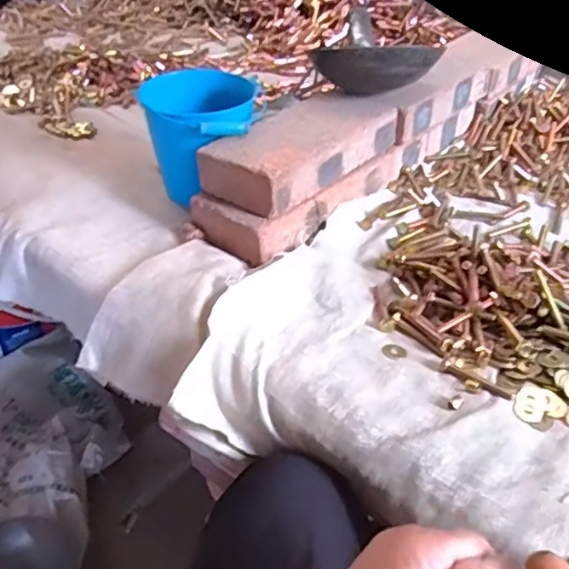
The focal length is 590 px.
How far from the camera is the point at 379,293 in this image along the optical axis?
60.1 centimetres

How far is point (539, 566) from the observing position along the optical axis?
0.939 ft

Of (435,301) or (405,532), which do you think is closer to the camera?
(405,532)

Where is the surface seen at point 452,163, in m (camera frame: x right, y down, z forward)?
(0.226, -0.162, 0.793)

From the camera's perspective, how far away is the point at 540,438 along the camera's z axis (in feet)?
1.538

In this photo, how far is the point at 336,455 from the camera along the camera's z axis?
476 millimetres

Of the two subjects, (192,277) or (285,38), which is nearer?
(192,277)

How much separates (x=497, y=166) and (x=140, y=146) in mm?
489

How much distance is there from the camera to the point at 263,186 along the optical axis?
59.9 cm

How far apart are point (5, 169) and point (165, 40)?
559 mm

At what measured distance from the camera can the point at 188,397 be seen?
1.646ft

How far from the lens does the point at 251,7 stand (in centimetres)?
122.7

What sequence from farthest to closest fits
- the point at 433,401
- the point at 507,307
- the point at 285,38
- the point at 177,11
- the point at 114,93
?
1. the point at 177,11
2. the point at 285,38
3. the point at 114,93
4. the point at 507,307
5. the point at 433,401

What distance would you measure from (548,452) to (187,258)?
0.373m

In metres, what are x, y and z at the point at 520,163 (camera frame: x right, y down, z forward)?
(0.318, -0.162, 0.795)

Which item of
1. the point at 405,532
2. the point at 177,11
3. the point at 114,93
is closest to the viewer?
the point at 405,532

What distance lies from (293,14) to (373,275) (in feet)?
2.469

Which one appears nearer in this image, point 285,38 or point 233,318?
point 233,318

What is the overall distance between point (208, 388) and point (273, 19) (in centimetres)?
92.0

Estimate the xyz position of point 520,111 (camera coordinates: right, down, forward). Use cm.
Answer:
(34.8, -25.6, 87.2)

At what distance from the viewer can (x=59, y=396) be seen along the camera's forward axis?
1124mm

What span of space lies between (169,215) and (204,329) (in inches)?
9.04

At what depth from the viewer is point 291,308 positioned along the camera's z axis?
1.878ft
